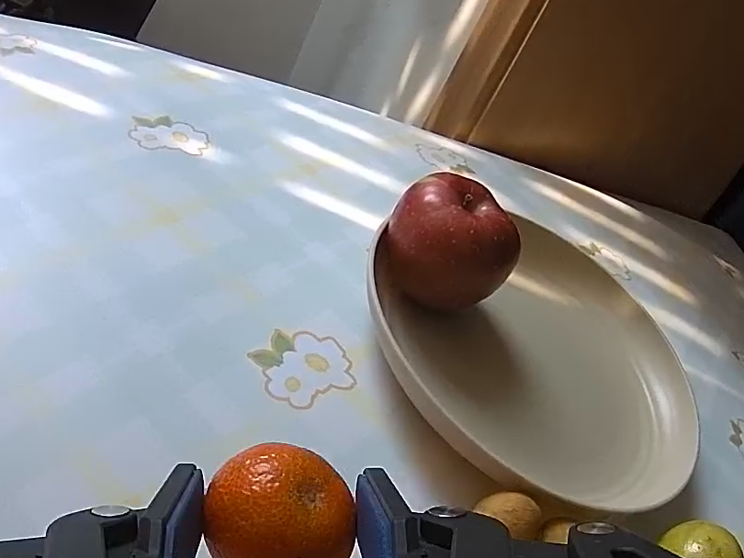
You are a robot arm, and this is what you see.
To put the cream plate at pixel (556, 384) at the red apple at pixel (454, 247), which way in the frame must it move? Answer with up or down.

up

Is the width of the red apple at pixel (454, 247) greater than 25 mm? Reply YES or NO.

YES

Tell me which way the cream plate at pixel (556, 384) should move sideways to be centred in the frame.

left

